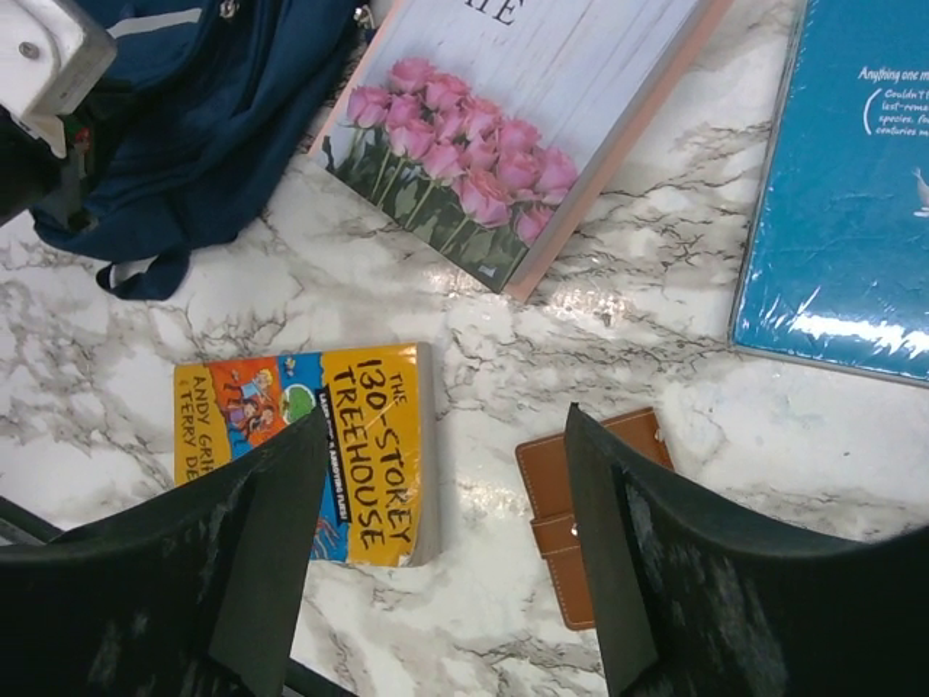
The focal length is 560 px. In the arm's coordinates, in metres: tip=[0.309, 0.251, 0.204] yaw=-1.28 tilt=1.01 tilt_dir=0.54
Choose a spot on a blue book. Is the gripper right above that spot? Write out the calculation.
Blue book: pixel (849, 189)
Going straight down, the gripper lands at: (578, 408)
Offset right in the image ≈ 0.134 m
Offset up in the image ≈ 0.100 m
Image right, in the arm's axes = (cos(yaw), sin(yaw)) = (cos(-1.28), sin(-1.28)) = (0.287, -0.958)
Image up, in the arm's axes = (-sin(yaw), cos(yaw)) = (0.958, 0.287)
Move = offset right × image right + offset up × image up = 0.134 × (0.287, -0.958) + 0.100 × (0.958, 0.287) = (0.134, -0.100) m
Target = tip + move = (0.309, 0.251) + (0.134, -0.100) = (0.443, 0.151) m
Length of the move = √(0.134² + (-0.100)²) = 0.167 m
Lined up (within 0.02 m)? 0.167 ≥ 0.02, so no
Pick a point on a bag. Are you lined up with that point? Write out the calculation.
Bag: pixel (218, 102)
Going straight down, the gripper lands at: (578, 408)
Offset right in the image ≈ -0.197 m
Offset up in the image ≈ 0.187 m
Image right, in the arm's axes = (cos(yaw), sin(yaw)) = (cos(-1.28), sin(-1.28)) = (0.287, -0.958)
Image up, in the arm's axes = (-sin(yaw), cos(yaw)) = (0.958, 0.287)
Move = offset right × image right + offset up × image up = -0.197 × (0.287, -0.958) + 0.187 × (0.958, 0.287) = (0.123, 0.242) m
Target = tip + move = (0.309, 0.251) + (0.123, 0.242) = (0.432, 0.493) m
Length of the move = √(0.123² + 0.242²) = 0.271 m
Lined up (within 0.02 m)? 0.271 ≥ 0.02, so no
